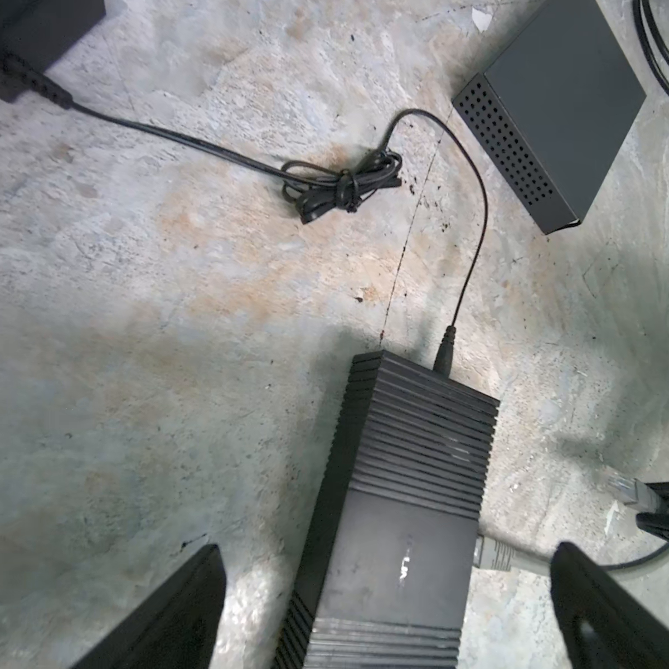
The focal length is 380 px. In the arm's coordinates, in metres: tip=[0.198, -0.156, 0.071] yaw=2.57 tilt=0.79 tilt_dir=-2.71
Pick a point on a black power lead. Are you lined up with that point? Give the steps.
Black power lead: at (319, 191)
Spot straight below the gripper: (319, 516)
Error right in the picture ≈ -0.005 m
Error up in the picture ≈ 0.118 m
Picture right, in the arm's axes = (cos(yaw), sin(yaw)) = (cos(2.57), sin(2.57)) = (-0.841, 0.541)
Picture up, in the arm's axes = (-sin(yaw), cos(yaw)) = (-0.541, -0.841)
Move = error right · picture right + error up · picture up = -0.005 · (-0.841, 0.541) + 0.118 · (-0.541, -0.841) = (-0.060, -0.102) m
New position = tip + move = (0.198, -0.156) + (-0.060, -0.102) = (0.138, -0.258) m
Length of the move = √((-0.060)² + (-0.102)²) = 0.118 m
Lined up (within 0.02 m)? 0.118 ≥ 0.02, so no
